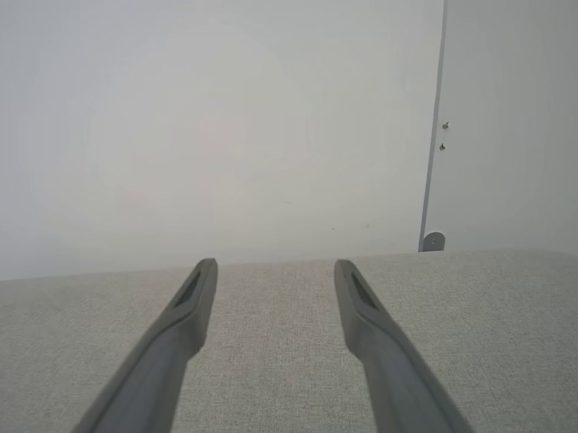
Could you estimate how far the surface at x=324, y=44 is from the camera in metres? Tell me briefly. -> The camera sees the surface at x=324, y=44 at a depth of 0.460 m.
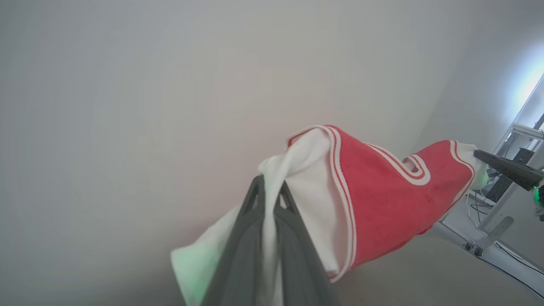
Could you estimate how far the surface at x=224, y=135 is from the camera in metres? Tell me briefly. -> The camera sees the surface at x=224, y=135 at a depth of 0.309 m.
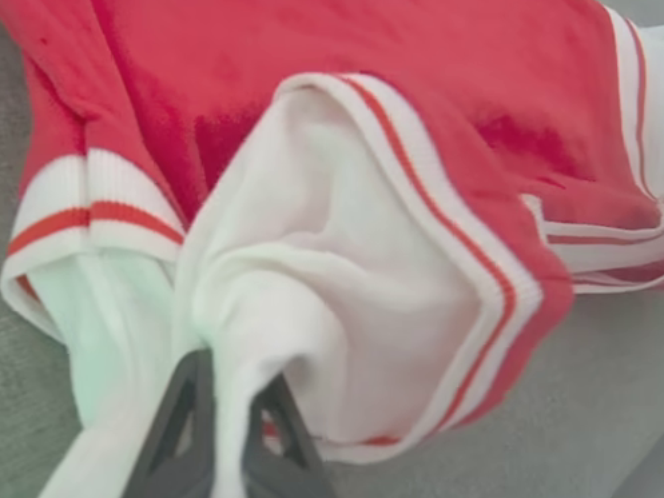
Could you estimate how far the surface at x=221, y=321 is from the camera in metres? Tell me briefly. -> The camera sees the surface at x=221, y=321 at a depth of 0.092 m.
